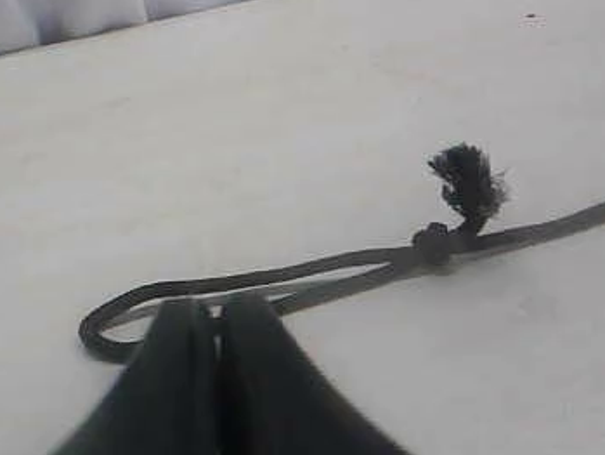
Along the viewing direction, how far away is pixel <4, 417>?
1. 0.19m
2. 0.36m
2
Which sits closer to the camera, pixel <167, 21> or pixel <250, 150>, in this frame?
1. pixel <167, 21>
2. pixel <250, 150>
2
Pixel <181, 433> nearer to the lens than pixel <347, 375>?
1. Yes
2. No
1
Can you estimate how far pixel <250, 150> is from pixel <181, 433>?
1. 0.43m
2. 0.14m
3. 0.74m
4. 0.25m
1
distance camera pixel <413, 381>
1. 0.60m
2. 0.36m
2
What depth would a depth sensor at the camera report for pixel <292, 299>?
1. 0.40m
2. 0.60m
1
Could you work out the distance between pixel <167, 21> and pixel <347, 375>?
1. 0.40m
2. 0.68m
3. 0.23m
4. 1.18m
1
